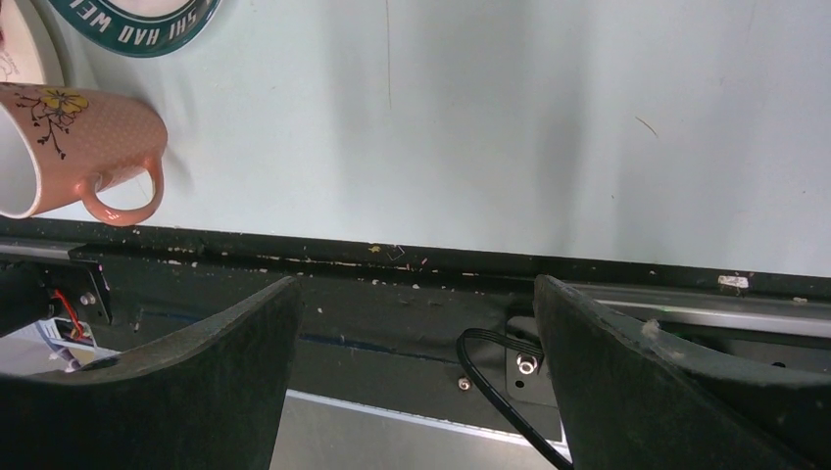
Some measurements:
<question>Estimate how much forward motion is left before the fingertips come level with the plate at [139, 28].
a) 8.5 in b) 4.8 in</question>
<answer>a) 8.5 in</answer>
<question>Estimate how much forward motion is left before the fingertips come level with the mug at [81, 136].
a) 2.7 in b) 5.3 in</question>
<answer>b) 5.3 in</answer>
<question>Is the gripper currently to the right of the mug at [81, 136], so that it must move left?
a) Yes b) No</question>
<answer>a) Yes</answer>
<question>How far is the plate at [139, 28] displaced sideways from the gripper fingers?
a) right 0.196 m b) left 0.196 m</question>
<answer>b) left 0.196 m</answer>
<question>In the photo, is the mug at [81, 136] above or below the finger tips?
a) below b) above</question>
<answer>b) above</answer>
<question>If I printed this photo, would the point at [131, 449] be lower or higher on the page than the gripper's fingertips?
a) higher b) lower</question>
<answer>b) lower</answer>
